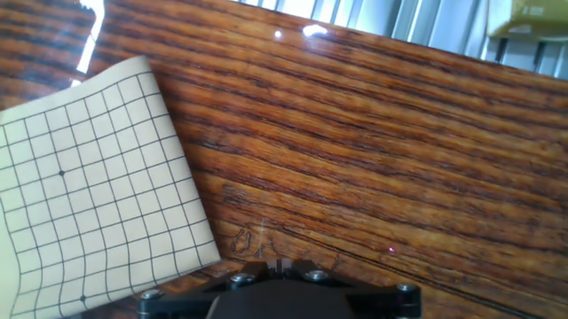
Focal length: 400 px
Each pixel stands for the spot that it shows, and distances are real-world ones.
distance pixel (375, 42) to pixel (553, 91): 194 mm
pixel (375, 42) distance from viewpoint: 428 mm
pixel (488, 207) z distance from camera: 423 mm
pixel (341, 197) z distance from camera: 426 mm
